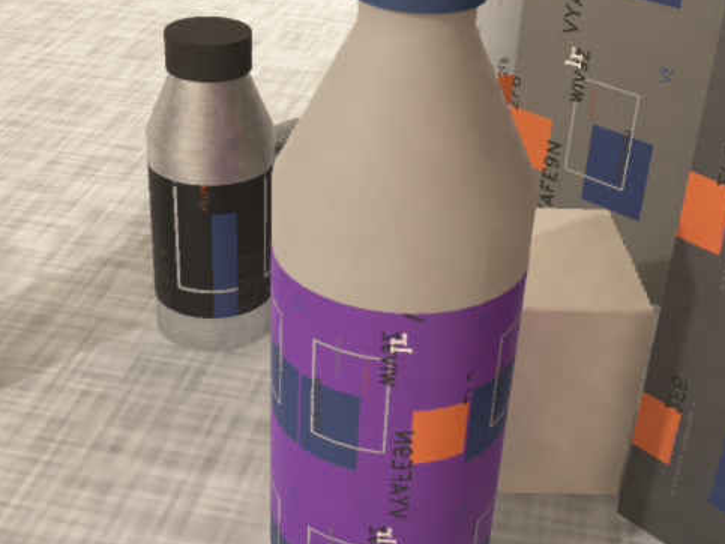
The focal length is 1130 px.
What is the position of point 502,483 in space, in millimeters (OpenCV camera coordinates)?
(45, 68, 365)

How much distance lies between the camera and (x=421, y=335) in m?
0.254

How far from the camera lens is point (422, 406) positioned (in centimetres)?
26.5

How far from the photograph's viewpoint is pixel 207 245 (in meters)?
0.404

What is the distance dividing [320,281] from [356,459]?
48 millimetres

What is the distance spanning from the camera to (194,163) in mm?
388

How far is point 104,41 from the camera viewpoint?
71.1 centimetres

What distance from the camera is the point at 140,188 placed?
541mm

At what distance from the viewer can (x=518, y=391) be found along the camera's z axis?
1.135ft

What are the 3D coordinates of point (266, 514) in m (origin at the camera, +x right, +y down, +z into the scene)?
(-0.030, 0.076, 0.354)

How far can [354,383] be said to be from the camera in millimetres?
263

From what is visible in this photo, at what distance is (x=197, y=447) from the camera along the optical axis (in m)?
0.380

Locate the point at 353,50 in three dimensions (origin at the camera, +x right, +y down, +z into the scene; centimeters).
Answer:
(-0.2, -4.8, 24.5)
